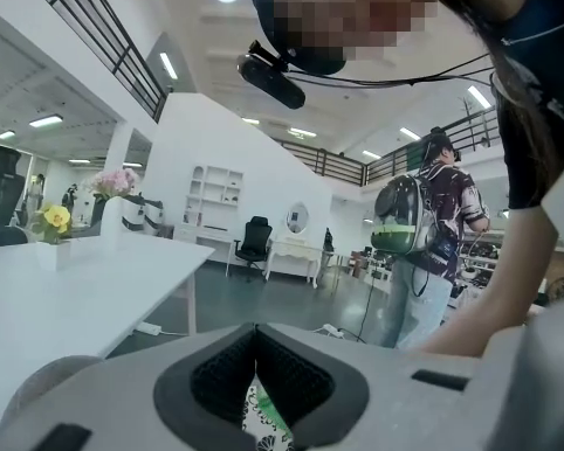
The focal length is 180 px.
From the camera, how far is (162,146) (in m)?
2.858

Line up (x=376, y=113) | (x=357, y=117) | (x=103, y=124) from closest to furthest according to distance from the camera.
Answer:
(x=103, y=124), (x=376, y=113), (x=357, y=117)

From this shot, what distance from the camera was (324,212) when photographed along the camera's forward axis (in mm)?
3727

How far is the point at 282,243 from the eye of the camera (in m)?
3.025

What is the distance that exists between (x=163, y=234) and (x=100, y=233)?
1.595m

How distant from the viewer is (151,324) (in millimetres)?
1019

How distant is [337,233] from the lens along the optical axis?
20.282ft

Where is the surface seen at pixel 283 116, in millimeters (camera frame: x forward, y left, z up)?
(6837, -188, 4551)

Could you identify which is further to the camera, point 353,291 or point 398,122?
point 398,122

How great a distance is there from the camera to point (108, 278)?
0.269 metres

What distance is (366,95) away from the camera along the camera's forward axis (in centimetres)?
504.5

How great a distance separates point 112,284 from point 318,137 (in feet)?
29.325

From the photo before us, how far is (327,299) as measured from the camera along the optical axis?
8.600 feet

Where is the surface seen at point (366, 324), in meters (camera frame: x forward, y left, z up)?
(2.027, -1.136, -1.243)

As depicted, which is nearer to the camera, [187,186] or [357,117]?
[187,186]

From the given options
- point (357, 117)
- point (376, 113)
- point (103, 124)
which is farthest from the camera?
point (357, 117)

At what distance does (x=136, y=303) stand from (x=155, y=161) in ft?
12.034

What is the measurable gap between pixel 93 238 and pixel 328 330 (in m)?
2.002

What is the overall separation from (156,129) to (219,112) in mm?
1359

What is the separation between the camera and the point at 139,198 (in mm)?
1996

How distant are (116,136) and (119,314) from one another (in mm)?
3460

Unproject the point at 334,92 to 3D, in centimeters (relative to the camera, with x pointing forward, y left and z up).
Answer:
(528.8, -188.2, 447.4)
